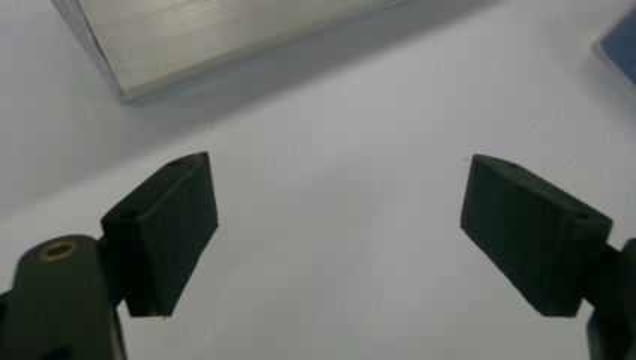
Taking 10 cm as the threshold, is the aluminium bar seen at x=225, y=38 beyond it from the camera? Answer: yep
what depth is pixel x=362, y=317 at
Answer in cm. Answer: 17.9 cm
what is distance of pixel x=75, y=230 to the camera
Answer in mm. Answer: 185 mm
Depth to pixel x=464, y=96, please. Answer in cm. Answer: 26.4 cm
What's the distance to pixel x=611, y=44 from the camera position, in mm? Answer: 297 mm
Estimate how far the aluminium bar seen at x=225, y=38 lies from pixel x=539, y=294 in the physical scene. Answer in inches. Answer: 10.1 in
